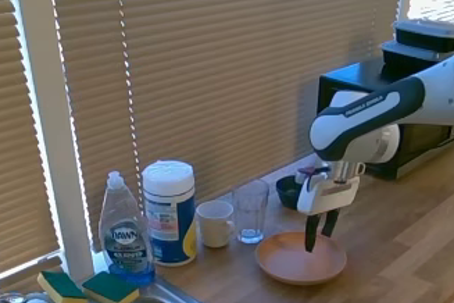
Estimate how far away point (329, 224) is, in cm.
125.6
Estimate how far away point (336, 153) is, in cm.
101.2
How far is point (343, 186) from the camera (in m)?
1.217
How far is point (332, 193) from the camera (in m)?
1.182
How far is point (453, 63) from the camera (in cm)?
84.8
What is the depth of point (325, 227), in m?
1.264
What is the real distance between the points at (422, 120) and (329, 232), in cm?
41.4
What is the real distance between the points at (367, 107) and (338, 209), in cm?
34.3
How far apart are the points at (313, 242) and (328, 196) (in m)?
0.107
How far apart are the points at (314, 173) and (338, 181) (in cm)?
7.6
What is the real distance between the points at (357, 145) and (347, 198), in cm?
24.7
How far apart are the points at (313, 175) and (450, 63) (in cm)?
34.7
